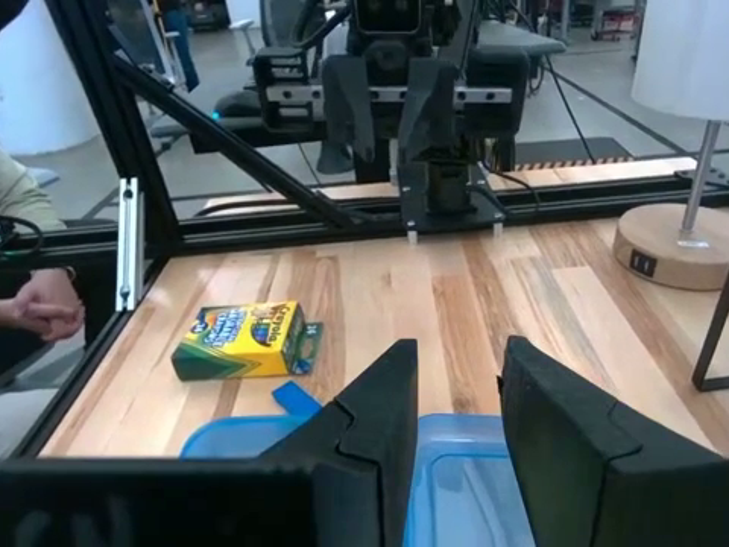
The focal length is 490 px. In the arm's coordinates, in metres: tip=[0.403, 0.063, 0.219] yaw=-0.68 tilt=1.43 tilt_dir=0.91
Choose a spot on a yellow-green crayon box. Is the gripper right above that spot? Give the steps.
Yellow-green crayon box: pixel (246, 341)
Spot straight below the gripper: below the picture
Gap right in the picture: about -0.171 m
Gap up in the picture: about 0.259 m
Picture right, in the arm's axes = (cos(yaw), sin(yaw)) = (cos(-0.68), sin(-0.68)) = (0.778, -0.629)
Picture up, in the arm's axes = (-sin(yaw), cos(yaw)) = (0.629, 0.778)
Move = gap right * picture right + gap up * picture up = -0.171 * (0.778, -0.629) + 0.259 * (0.629, 0.778) = (0.030, 0.309) m
New position = tip + move = (0.403, 0.063) + (0.030, 0.309) = (0.433, 0.372) m
Distance to move = sqrt(0.030^2 + 0.309^2) = 0.310 m
Lined up (within 0.02 m)? 0.310 >= 0.02, so no
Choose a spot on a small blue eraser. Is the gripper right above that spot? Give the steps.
Small blue eraser: pixel (290, 395)
Spot straight below the gripper: below the picture
Gap right in the picture: about -0.130 m
Gap up in the picture: about 0.219 m
Picture right, in the arm's axes = (cos(yaw), sin(yaw)) = (cos(-0.68), sin(-0.68)) = (0.778, -0.629)
Picture up, in the arm's axes = (-sin(yaw), cos(yaw)) = (0.629, 0.778)
Move = gap right * picture right + gap up * picture up = -0.130 * (0.778, -0.629) + 0.219 * (0.629, 0.778) = (0.037, 0.252) m
New position = tip + move = (0.403, 0.063) + (0.037, 0.252) = (0.440, 0.315) m
Distance to move = sqrt(0.037^2 + 0.252^2) = 0.255 m
Lined up (within 0.02 m)? 0.255 >= 0.02, so no
